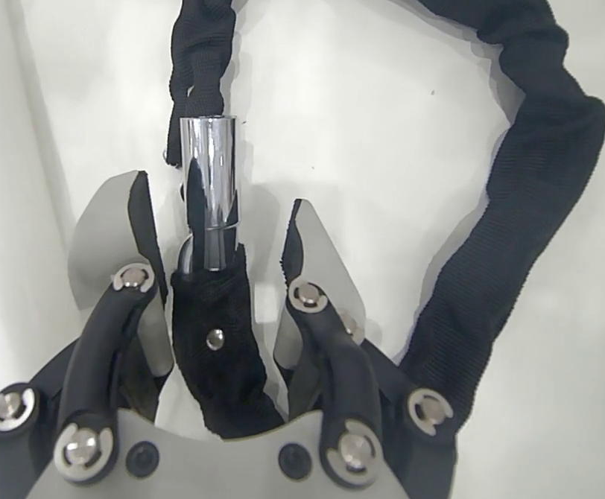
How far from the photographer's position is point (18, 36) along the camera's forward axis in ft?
0.457

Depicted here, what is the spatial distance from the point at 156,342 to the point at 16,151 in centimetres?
10.7

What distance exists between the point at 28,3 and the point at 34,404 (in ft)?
0.639

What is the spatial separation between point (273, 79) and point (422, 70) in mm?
62

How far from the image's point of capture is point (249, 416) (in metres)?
0.116

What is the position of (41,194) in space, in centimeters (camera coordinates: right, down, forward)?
(-10.7, -2.2, 12.7)

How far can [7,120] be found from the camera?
119 mm

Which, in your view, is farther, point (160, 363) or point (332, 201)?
point (332, 201)

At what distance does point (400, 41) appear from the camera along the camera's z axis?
15.4 centimetres

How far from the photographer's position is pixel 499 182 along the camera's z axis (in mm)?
144

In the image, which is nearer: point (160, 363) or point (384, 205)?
point (160, 363)

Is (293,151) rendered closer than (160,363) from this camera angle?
No

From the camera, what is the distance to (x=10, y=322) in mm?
100

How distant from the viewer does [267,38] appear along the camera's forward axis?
14.9 cm

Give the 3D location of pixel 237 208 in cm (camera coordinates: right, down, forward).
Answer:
(-2.1, -1.3, 11.3)

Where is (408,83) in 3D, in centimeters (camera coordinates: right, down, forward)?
(4.5, -7.0, 15.3)

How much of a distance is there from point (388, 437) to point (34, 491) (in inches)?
2.53

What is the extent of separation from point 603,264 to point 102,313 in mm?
179

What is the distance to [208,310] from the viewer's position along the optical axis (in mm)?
109

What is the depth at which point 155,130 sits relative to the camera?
143mm

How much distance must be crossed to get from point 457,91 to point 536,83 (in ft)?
0.088
